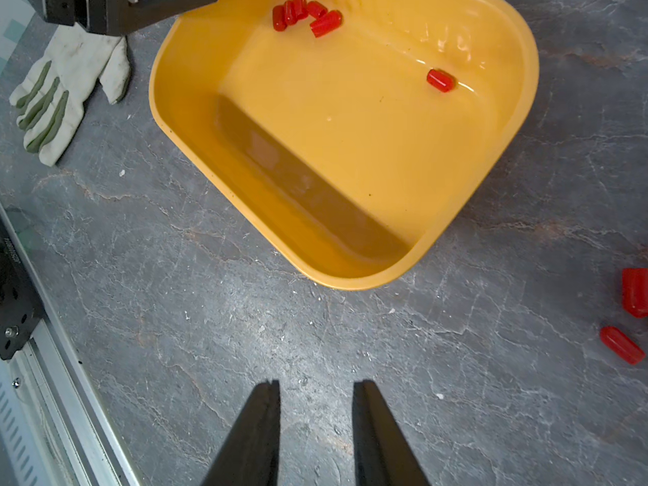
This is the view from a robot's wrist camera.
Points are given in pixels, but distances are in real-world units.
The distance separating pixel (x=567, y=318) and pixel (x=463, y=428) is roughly 83 millimeters.
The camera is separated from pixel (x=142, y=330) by 314 millimeters.
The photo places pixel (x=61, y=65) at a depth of 406 millimeters.
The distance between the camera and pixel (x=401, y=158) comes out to 235 millimeters.
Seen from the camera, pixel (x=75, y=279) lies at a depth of 357 millimeters.
